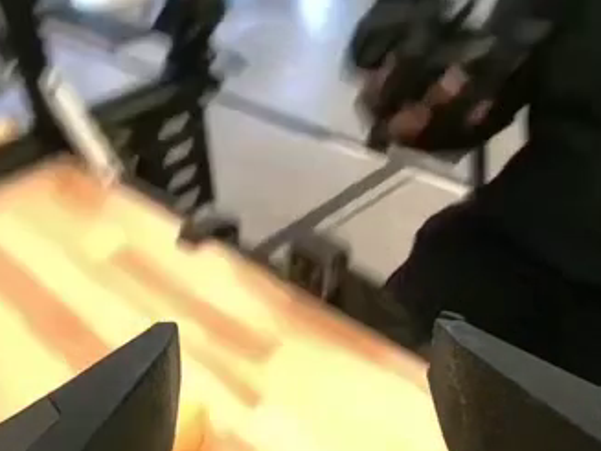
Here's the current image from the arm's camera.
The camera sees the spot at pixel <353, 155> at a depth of 2.651 metres.
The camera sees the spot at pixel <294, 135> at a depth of 2.836 metres.
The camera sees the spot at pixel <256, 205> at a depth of 2.322 metres.
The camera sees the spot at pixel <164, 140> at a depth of 0.866 metres.
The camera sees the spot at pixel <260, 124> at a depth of 2.952 metres.
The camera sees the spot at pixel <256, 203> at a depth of 2.323 metres.
